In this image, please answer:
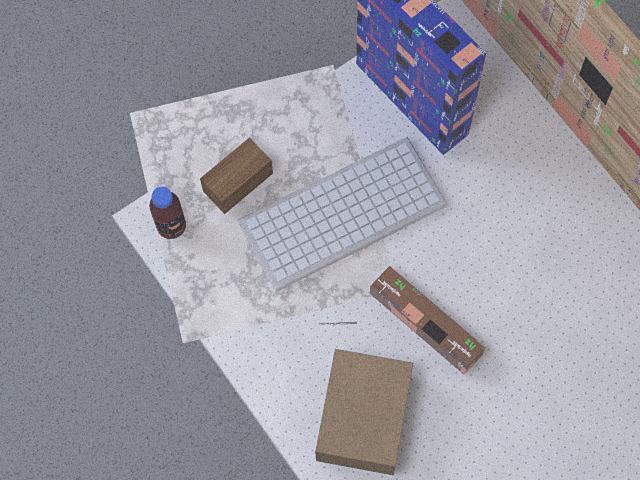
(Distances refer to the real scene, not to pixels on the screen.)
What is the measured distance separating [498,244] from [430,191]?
134mm

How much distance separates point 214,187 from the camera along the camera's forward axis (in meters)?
2.184

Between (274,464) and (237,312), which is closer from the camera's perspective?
(237,312)

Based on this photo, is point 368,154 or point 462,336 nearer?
point 462,336

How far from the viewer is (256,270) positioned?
7.211ft

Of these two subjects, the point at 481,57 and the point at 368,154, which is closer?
the point at 481,57

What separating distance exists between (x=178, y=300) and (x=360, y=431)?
0.360 meters

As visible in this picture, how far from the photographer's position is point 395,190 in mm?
2220

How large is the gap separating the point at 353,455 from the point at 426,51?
0.584 metres

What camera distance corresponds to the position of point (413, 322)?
212.5cm

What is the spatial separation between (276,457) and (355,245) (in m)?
0.760

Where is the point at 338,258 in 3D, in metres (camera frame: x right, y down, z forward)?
(0.028, 0.028, 2.189)

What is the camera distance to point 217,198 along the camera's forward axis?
2186 millimetres

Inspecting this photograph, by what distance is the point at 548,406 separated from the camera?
2.121m

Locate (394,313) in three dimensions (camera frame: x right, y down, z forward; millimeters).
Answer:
(113, 112, 2163)

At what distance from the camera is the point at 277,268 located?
218.1cm

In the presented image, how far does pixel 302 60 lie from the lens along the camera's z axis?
310.0 cm
